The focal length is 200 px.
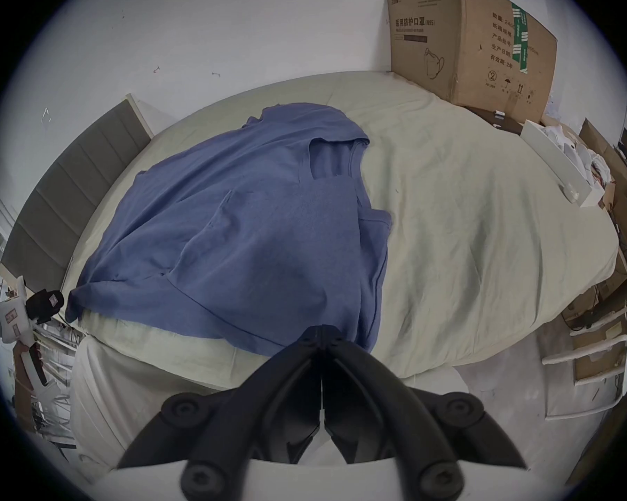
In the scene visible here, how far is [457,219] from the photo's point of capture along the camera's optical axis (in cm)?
18.6

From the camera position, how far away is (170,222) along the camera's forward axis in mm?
263

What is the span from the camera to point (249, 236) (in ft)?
0.709

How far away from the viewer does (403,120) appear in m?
0.323

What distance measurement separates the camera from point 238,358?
0.157 metres

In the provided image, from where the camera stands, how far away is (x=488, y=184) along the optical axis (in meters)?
0.206

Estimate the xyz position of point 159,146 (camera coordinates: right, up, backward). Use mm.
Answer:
(-653, 431, -590)

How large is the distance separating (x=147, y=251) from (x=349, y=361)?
331 mm

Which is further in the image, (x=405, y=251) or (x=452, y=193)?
(x=452, y=193)

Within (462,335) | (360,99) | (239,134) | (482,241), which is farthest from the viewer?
(360,99)

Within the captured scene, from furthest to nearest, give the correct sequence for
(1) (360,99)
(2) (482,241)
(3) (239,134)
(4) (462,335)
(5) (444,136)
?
(1) (360,99), (3) (239,134), (5) (444,136), (2) (482,241), (4) (462,335)

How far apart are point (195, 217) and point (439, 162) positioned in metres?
0.377

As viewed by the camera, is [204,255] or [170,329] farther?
[204,255]

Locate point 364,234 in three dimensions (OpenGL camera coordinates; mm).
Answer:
(51, 16, -194)

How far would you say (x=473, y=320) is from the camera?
131 millimetres

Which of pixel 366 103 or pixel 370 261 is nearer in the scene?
pixel 370 261

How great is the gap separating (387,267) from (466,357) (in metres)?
0.113

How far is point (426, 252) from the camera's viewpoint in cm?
17.3

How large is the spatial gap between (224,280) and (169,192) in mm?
261

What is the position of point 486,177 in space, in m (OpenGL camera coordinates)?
(0.269, 0.112, -0.214)

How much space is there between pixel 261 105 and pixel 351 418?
72.4 centimetres

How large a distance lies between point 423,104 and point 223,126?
56.9 cm

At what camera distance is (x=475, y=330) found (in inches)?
4.98
